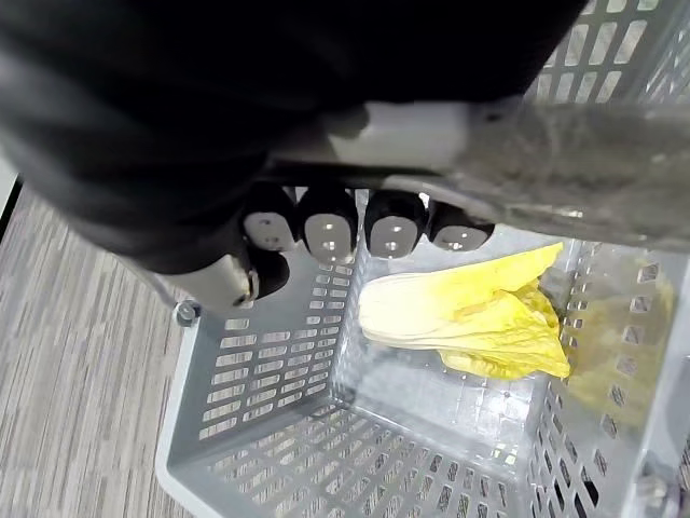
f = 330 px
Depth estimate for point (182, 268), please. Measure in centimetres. About 7.8 centimetres.
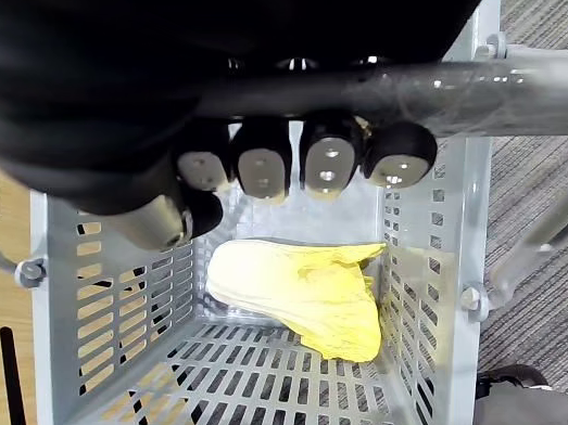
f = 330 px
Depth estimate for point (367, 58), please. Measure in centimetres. About 6.9 centimetres.
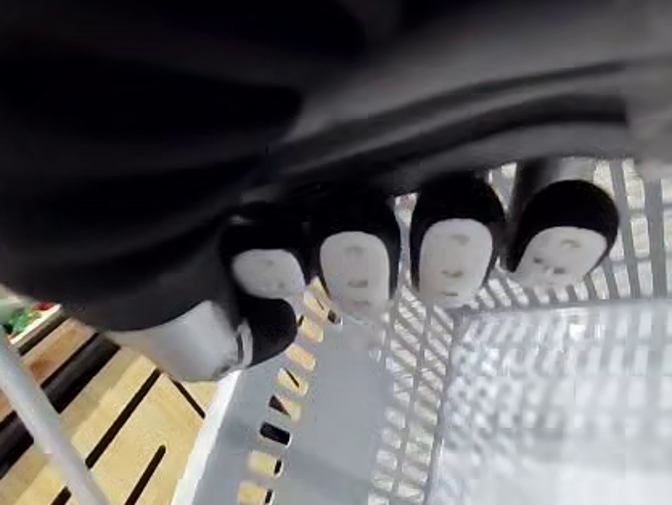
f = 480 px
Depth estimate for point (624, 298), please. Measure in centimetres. About 31.9 centimetres.
